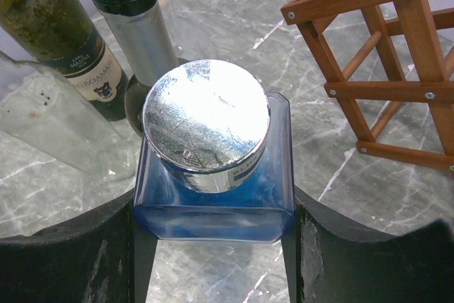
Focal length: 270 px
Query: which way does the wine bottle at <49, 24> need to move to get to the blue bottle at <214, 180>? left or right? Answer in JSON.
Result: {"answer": "right"}
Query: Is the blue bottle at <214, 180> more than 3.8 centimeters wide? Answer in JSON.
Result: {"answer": true}
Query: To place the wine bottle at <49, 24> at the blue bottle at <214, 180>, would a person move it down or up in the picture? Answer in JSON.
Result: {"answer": "down"}
